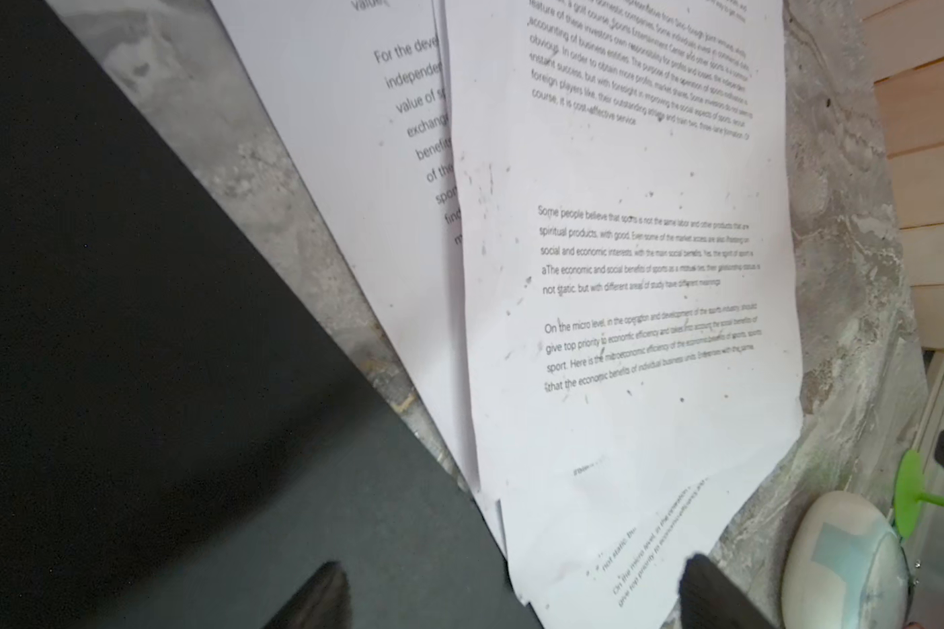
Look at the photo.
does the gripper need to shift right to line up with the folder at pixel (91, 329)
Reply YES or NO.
NO.

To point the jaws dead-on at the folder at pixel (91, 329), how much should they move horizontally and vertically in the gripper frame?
Left 3.4 in, up 1.8 in.

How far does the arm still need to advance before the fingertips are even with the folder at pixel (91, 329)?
Approx. 0.9 in.

